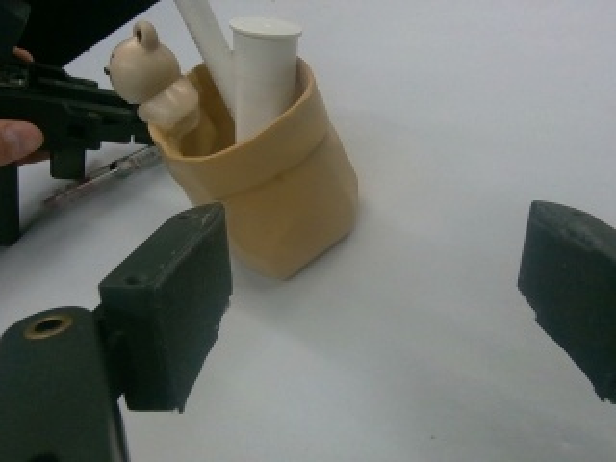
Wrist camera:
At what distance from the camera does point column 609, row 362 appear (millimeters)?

Roughly 71 mm

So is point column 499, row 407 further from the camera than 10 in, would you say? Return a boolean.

False

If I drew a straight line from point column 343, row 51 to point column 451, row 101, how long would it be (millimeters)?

Roughly 118 mm

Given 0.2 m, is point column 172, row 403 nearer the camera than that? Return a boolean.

True

